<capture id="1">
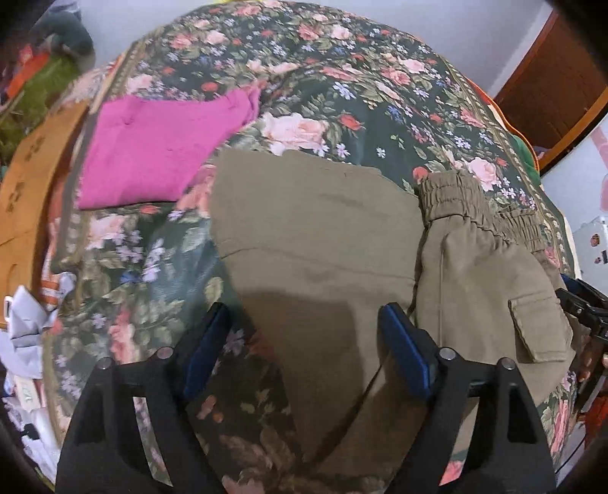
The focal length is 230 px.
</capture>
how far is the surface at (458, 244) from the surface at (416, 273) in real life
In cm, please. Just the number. 3.5
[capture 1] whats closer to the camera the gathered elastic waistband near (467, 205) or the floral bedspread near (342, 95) gathered elastic waistband
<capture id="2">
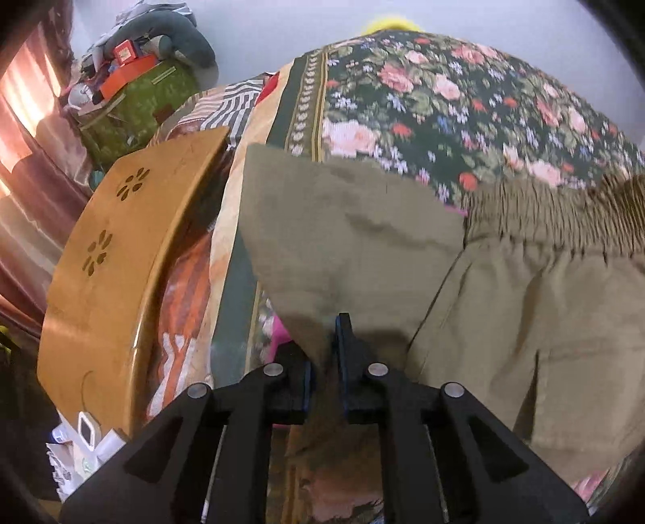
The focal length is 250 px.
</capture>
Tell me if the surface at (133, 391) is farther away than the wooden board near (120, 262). Nope
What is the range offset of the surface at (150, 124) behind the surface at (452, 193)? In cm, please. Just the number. 53.5
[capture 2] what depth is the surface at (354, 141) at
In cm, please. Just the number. 20.4
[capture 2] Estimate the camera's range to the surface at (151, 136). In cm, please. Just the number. 77.8
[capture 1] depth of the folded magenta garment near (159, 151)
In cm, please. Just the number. 22.2
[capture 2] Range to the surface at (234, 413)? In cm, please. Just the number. 5.6
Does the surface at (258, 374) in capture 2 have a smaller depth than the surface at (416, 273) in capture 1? Yep
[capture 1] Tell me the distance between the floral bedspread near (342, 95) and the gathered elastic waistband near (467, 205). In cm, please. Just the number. 16.1
